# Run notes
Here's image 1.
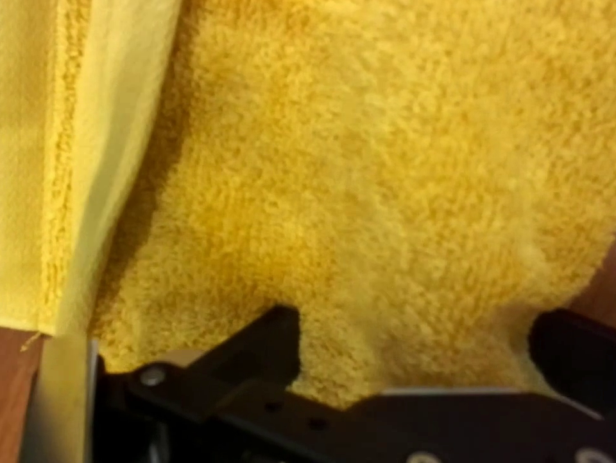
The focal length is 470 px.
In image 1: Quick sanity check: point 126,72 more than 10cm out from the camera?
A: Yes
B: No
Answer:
A
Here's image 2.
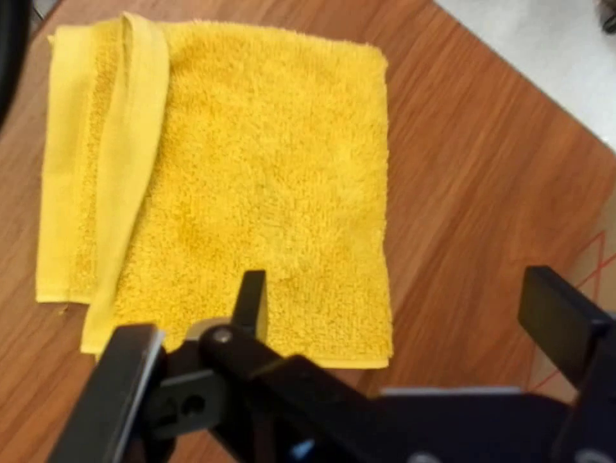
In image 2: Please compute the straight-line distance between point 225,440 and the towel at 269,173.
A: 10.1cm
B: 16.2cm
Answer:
B
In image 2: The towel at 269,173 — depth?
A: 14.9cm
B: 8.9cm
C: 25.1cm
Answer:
C
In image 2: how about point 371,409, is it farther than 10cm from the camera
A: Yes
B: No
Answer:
B
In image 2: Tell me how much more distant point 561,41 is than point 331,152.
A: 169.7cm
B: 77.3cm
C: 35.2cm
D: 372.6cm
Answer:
B
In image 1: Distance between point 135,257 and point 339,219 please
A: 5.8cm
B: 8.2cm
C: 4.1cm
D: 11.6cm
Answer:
A
